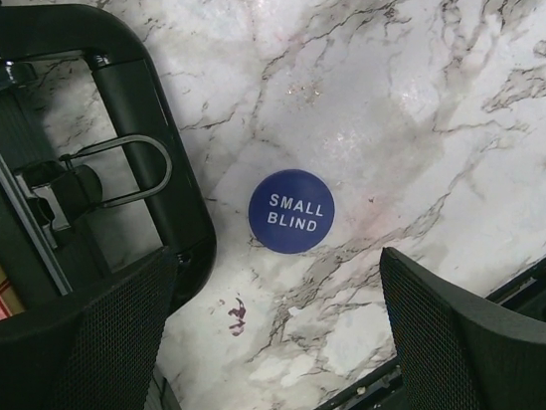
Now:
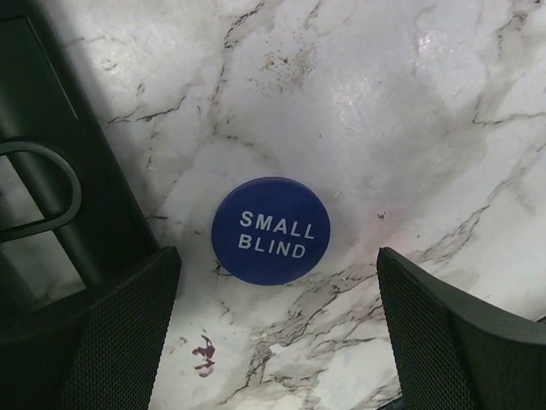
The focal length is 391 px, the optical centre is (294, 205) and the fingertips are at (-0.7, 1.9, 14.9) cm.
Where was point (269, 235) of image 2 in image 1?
[290, 213]
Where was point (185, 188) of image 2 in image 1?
[230, 177]
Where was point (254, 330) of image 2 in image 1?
[276, 294]
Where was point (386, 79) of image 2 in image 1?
[370, 100]
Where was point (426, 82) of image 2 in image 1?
[397, 102]
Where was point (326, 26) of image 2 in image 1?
[329, 65]
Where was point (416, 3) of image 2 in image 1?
[388, 50]
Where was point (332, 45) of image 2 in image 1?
[333, 77]
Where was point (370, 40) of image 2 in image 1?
[358, 74]
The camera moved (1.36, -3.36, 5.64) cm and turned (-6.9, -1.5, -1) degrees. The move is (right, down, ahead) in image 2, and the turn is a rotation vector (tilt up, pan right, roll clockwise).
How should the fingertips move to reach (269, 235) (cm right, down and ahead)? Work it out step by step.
Same point in image 1: (290, 213)
Lens distortion: small
Without the rotation = (290, 213) rotated by (6.9, 1.5, 1) degrees = (301, 166)
Disparity in y = 166 − 235 = -69 px
Pixels from centre = 166 − 205 = -39 px
Depth = (focal length × move down − pixels from centre × move ahead) ÷ disparity = (391 × (-3.36) − (-39) × 5.64) ÷ (-69) = (-1313.76 − (-219.96)) ÷ (-69) = -1093.8 ÷ (-69) = 15.9 cm
Right of the camera = (x − centre x) × depth ÷ focal length = (269 − 294) × 15.9 ÷ 391 = -1.0 cm
Down from the camera = (y − centre y) × depth ÷ focal length = (235 − 205) × 15.9 ÷ 391 = 1.2 cm
From the fingertips = (right, down, depth) − fingertips = (-1.0, 1.2, 15.9) − (-0.7, 1.9, 14.9) = (-0.3, -0.7, 1.0) cm
If I closed now, would that point be between the fingertips? maybe
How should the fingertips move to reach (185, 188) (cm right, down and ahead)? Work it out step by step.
Same point in image 1: (230, 177)
Lens distortion: small
Without the rotation = (230, 177) rotated by (6.9, 1.5, 1) degrees = (240, 128)
Disparity in y = 128 − 188 = -60 px
Pixels from centre = 128 − 205 = -77 px
Depth = (focal length × move down − pixels from centre × move ahead) ÷ disparity = (391 × (-3.36) − (-77) × 5.64) ÷ (-60) = (-1313.76 − (-434.28)) ÷ (-60) = -879.48 ÷ (-60) = 14.7 cm
Right of the camera = (x − centre x) × depth ÷ focal length = (185 − 294) × 14.7 ÷ 391 = -4.1 cm
Down from the camera = (y − centre y) × depth ÷ focal length = (188 − 205) × 14.7 ÷ 391 = -0.6 cm
From the fingertips = (right, down, depth) − fingertips = (-4.1, -0.6, 14.7) − (-0.7, 1.9, 14.9) = (-3.4, -2.5, -0.2) cm
If I closed now, would that point be between the fingertips? no
